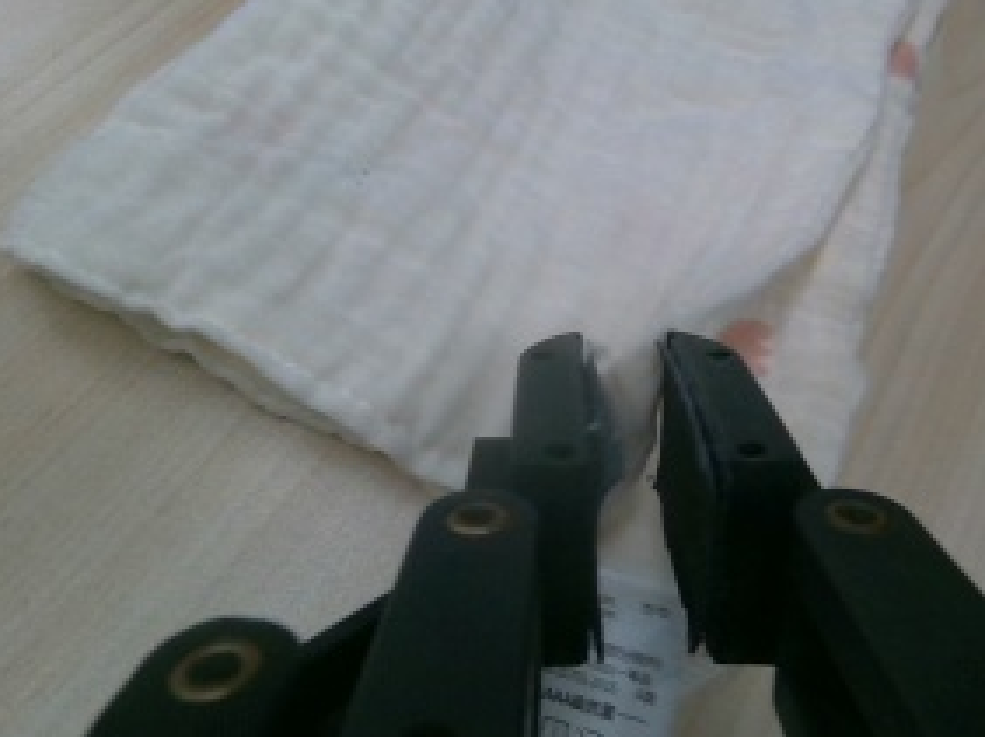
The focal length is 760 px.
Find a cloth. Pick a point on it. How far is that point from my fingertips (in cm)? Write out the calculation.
Where the fingertips would meet: at (616, 400), depth ≈ 11.4 cm
Cloth: at (511, 137), depth ≈ 14.9 cm
Forward = object depth - fingertip depth = 14.9 - 11.4 = 3.5 cm
Right of the fingertips ≈ -1.8 cm
Down from the fingertips ≈ -4.9 cm
Distance = √(forward² + right² + down²) = √(3.5² + (-1.8)² + (-4.9)²) = 6.3 cm
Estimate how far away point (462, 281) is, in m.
0.118
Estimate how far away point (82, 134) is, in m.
0.144
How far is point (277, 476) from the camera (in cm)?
12.2
